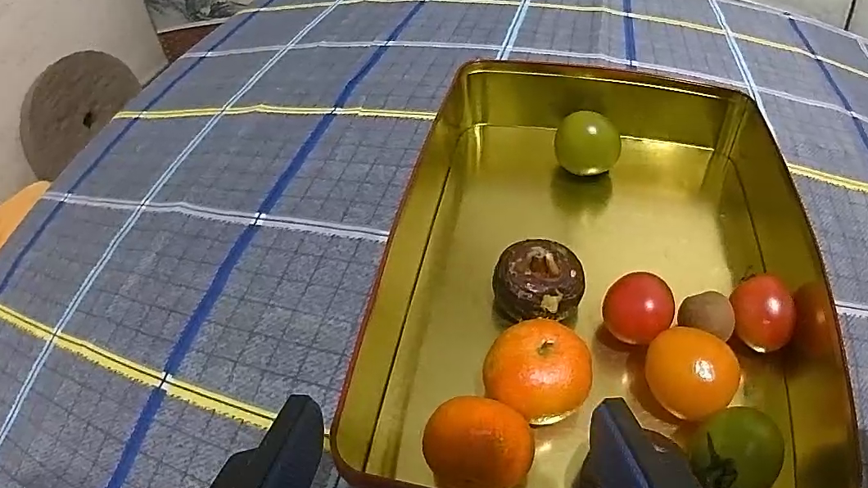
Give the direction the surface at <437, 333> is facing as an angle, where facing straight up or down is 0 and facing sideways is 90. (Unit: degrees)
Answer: ~2°
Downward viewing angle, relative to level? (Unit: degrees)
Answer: ~48°
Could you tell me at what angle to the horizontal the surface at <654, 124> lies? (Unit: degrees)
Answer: ~90°
